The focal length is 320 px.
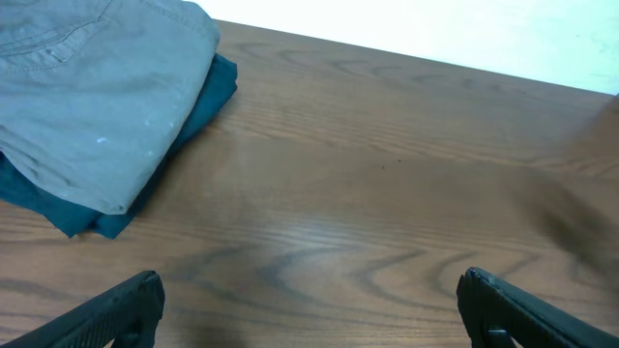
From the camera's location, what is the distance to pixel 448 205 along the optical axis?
48.5cm

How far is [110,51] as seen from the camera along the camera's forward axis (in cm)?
34.0

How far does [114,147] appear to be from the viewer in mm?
309

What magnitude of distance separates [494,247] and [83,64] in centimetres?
56.5

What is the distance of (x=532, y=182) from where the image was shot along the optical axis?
0.569 metres

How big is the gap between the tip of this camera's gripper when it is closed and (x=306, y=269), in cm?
28.5

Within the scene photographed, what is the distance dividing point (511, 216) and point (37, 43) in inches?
26.01

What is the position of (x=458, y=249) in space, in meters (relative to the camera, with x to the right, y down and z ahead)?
(0.205, 0.105, 0.436)

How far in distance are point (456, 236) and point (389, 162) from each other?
150mm

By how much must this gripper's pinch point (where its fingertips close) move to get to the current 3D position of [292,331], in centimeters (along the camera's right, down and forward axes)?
(-1.9, 12.8, 22.9)

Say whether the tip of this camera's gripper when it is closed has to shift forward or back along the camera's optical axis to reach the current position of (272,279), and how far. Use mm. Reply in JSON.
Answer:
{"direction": "forward", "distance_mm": 257}

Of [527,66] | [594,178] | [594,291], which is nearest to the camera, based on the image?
[594,291]

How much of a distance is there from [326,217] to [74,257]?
28.5 centimetres

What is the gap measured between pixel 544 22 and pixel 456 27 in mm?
203

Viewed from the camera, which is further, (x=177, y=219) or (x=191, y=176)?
(x=191, y=176)

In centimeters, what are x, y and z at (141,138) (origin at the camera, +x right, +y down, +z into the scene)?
(-17.6, -3.7, 32.3)

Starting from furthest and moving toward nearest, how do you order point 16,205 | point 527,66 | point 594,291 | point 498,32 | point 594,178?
point 527,66
point 498,32
point 594,178
point 594,291
point 16,205

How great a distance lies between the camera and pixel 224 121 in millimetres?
492

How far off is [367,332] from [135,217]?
0.959ft

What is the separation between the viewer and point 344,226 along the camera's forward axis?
1.374ft

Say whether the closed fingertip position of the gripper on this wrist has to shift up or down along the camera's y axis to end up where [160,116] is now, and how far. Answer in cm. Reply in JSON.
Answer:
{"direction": "up", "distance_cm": 9.6}

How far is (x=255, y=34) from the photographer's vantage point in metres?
0.675

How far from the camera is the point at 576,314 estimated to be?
1.348 ft

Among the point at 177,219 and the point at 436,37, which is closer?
the point at 177,219

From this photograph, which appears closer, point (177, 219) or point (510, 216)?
point (177, 219)

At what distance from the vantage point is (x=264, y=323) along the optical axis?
1.058 ft

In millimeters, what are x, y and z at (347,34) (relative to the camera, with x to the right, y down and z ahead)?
(81, -323, 720)
